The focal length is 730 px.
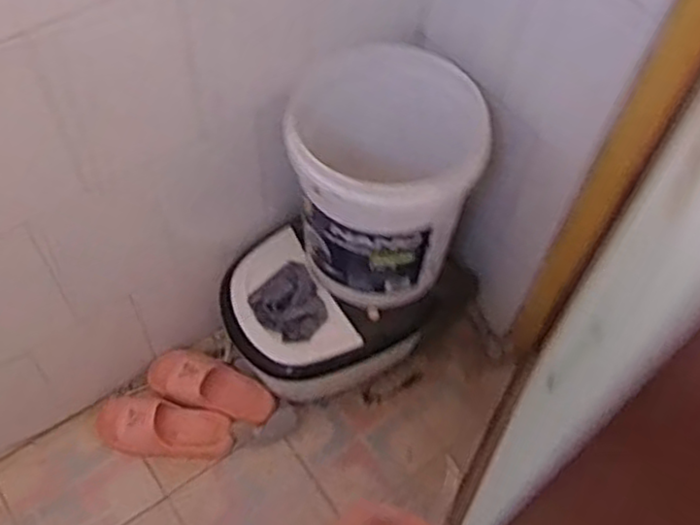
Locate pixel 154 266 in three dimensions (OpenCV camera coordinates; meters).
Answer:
(-0.385, 0.008, 1.440)

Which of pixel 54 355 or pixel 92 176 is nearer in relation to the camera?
pixel 92 176

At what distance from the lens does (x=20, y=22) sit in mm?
863

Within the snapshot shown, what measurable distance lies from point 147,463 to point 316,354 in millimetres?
456

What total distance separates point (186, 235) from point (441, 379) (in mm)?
679

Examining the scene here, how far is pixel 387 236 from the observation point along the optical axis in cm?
119.9

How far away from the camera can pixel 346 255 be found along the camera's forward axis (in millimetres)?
1331

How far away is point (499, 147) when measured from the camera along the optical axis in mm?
1253

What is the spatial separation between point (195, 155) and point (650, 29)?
0.738m

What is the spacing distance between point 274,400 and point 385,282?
0.460m

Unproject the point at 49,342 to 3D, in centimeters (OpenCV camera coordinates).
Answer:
(-57.7, 15.3, 140.1)

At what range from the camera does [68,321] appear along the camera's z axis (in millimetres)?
1389

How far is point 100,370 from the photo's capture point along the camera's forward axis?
1.578 meters

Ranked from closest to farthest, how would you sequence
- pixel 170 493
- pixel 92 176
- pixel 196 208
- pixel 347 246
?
1. pixel 92 176
2. pixel 347 246
3. pixel 196 208
4. pixel 170 493

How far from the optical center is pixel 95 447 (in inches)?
62.13

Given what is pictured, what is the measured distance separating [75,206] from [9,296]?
0.205m

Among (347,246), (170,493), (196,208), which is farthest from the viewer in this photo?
(170,493)

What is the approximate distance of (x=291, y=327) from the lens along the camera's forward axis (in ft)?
4.667

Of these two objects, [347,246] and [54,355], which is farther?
[54,355]

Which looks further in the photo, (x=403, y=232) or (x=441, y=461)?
(x=441, y=461)

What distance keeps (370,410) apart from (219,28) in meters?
0.955

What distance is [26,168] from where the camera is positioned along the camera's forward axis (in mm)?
1032

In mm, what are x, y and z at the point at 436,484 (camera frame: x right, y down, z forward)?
(193, 497, 1644)
